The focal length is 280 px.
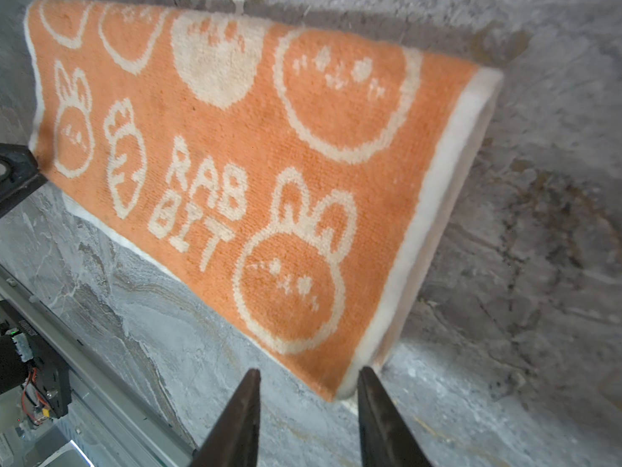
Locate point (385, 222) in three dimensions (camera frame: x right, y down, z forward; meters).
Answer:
(0.024, -0.003, 0.091)

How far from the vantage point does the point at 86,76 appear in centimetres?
15.7

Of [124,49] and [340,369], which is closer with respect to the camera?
[340,369]

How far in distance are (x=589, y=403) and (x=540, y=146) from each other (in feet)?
0.245

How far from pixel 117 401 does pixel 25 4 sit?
0.331m

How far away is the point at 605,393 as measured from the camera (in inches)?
3.37

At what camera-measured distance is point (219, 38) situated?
108 mm

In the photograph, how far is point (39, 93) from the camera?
186 millimetres

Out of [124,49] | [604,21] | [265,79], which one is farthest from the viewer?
[124,49]

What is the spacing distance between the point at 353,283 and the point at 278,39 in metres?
0.084

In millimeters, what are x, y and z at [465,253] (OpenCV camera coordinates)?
(52, 6, 97)

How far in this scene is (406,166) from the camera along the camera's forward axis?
8.5cm

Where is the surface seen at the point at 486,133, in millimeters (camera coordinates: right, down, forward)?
(54, -29, 87)

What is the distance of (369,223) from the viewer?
0.307 feet

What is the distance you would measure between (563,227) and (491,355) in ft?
0.150

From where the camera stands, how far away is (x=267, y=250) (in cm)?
11.7

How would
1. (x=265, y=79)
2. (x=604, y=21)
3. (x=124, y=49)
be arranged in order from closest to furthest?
(x=604, y=21) → (x=265, y=79) → (x=124, y=49)

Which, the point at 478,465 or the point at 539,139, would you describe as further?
the point at 478,465

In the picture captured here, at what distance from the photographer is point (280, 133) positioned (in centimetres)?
10.4

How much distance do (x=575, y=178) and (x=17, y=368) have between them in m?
0.519

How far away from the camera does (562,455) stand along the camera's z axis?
95 mm

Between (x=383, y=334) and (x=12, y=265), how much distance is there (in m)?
0.485

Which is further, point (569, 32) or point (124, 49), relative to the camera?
point (124, 49)
